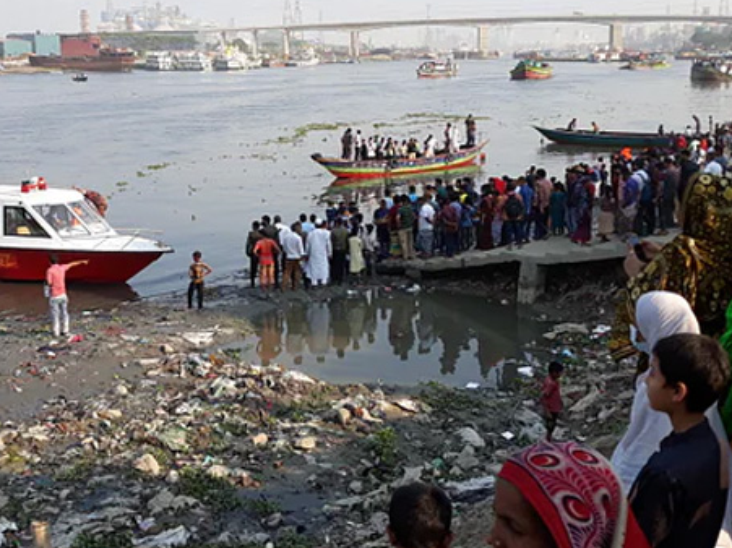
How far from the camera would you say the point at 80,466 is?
27.7 feet

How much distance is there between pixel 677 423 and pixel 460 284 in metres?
12.7

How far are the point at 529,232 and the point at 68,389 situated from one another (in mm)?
8707

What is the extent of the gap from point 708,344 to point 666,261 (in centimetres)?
122

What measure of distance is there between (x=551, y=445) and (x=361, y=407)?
7.64 meters

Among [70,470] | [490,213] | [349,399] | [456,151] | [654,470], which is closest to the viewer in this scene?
[654,470]

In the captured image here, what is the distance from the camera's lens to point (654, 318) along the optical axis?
10.5 ft

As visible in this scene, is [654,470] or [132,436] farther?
[132,436]

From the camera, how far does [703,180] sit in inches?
162

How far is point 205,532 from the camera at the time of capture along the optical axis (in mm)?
7033

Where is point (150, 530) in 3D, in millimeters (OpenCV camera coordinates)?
(-1722, 2050, 7059)

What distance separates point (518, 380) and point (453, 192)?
19.0ft

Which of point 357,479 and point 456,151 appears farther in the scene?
point 456,151

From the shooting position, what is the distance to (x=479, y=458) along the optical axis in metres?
8.41

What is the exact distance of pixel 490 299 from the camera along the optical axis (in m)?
14.9

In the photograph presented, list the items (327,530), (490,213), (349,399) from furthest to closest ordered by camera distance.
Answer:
(490,213)
(349,399)
(327,530)

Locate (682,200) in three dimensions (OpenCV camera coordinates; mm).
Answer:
(1480, -347, 4226)

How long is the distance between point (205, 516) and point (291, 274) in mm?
8554

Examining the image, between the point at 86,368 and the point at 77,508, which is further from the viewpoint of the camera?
the point at 86,368

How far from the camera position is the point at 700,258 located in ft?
13.4

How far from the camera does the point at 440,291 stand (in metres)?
15.4

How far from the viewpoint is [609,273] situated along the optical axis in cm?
1385

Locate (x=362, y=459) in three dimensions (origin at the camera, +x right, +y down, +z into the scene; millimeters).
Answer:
(-34, 1760, 8472)
